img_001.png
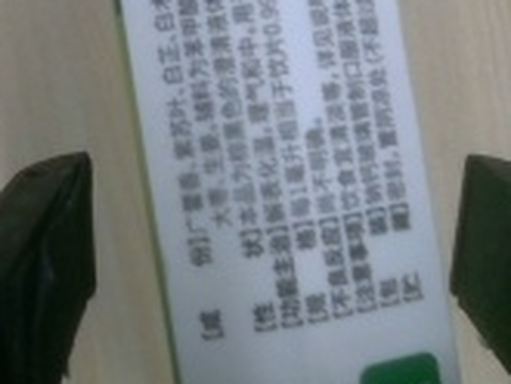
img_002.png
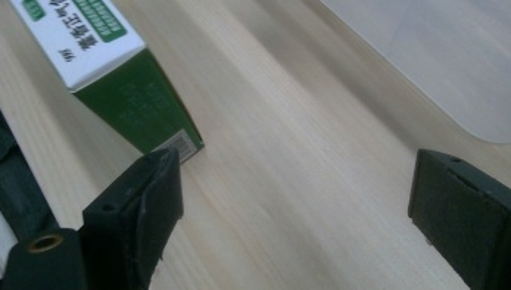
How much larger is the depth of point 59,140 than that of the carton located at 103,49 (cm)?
Measured from the camera, point 59,140 sits behind the carton located at 103,49 by 9.4 centimeters.
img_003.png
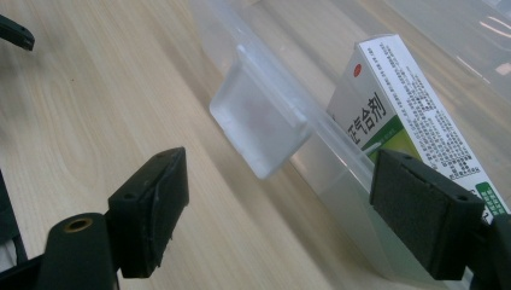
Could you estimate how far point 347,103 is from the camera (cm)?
From where the picture was taken, point 347,103 is about 18.7 centimeters away.
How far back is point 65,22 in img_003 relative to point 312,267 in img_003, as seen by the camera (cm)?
From the camera, point 65,22 in img_003 is more distant than point 312,267 in img_003 by 9.7 centimeters.
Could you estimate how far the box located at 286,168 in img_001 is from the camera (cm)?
The box located at 286,168 in img_001 appears at a camera distance of 6.6 centimeters.
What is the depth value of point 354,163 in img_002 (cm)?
From where the picture was taken, point 354,163 in img_002 is about 18.2 centimeters away.
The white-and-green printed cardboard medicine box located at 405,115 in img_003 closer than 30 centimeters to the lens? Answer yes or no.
Yes
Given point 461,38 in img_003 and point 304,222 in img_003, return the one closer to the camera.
Between point 461,38 in img_003 and point 304,222 in img_003, the lens is nearest to point 304,222 in img_003.
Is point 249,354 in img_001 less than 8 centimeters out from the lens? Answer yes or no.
Yes
